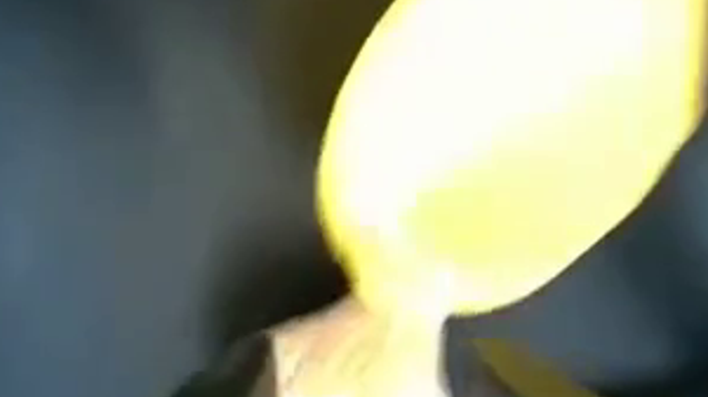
Tell me how far into the scene the point at (15, 365) sits, measured from the camera. Roughly is fine.
Answer: About 16 centimeters.
Does the gap between the lens and the point at (652, 198) exceed 10 centimeters? Reply YES or NO.
Answer: YES.
Estimate how far from the lens the point at (297, 38) is. Roughly is fine.
Answer: About 14 centimeters.
